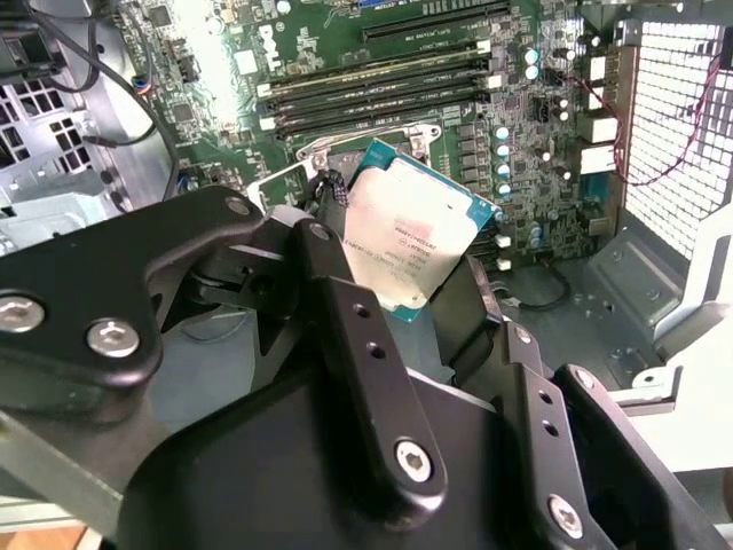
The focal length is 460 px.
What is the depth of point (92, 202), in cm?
26.1
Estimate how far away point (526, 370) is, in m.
0.10
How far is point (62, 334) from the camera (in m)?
0.06
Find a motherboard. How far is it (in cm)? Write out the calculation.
Pixel: (273, 92)
Edge pixels: (174, 134), (577, 134)
Size in the image = 577 - 174 = 403 px
Actual size ≈ 28.3 cm
Distance from the camera = focal length · actual size / size in the image = 460 · 28.3 / 403 = 32.3 cm
